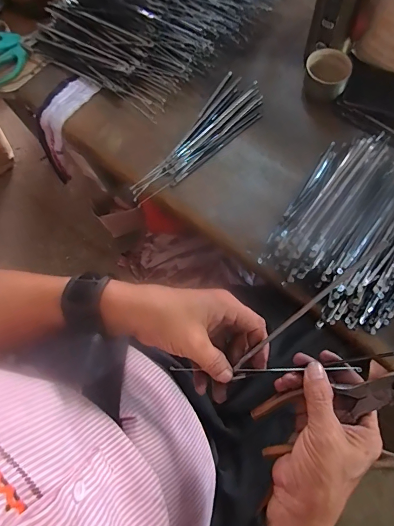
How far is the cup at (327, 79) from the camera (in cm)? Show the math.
Endpoints: (326, 48), (326, 103)
Real span ≈ 8.1 cm
Span in pixels = 103 - 48 = 55 px
Focal length ≈ 360 px
Distance = focal length * real span / span in pixels = 360 * 8.1 / 55 = 53.0 cm
